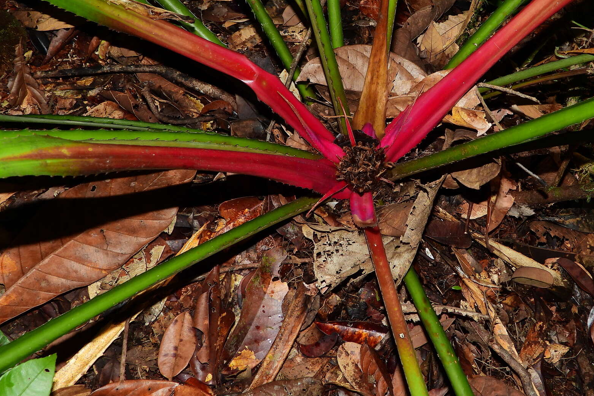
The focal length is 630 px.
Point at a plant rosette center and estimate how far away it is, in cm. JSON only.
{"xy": [364, 165], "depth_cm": 68.9}
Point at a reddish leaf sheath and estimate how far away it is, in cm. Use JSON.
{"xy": [168, 158], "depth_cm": 52.1}
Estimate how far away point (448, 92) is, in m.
0.65
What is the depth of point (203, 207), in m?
0.77
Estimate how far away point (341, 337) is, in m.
0.75
